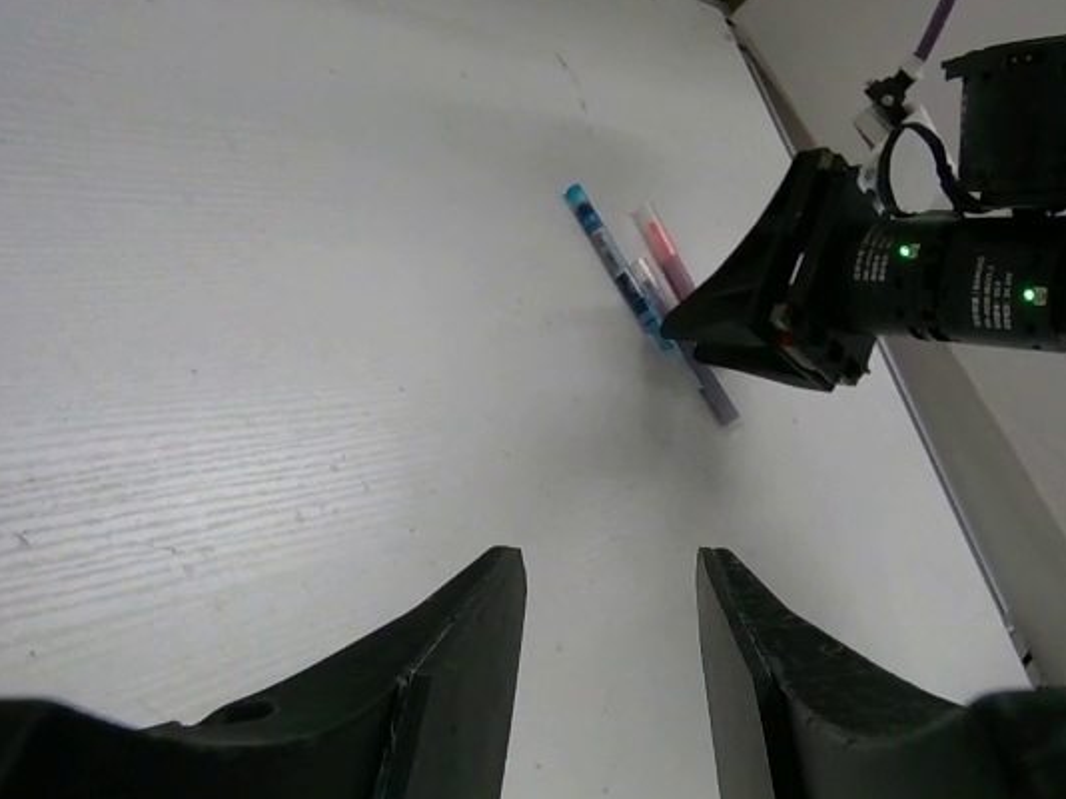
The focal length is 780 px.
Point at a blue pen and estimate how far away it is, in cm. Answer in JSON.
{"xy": [603, 244], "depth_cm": 46.0}
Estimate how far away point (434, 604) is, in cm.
11.1
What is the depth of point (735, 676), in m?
0.092
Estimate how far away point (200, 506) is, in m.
0.267
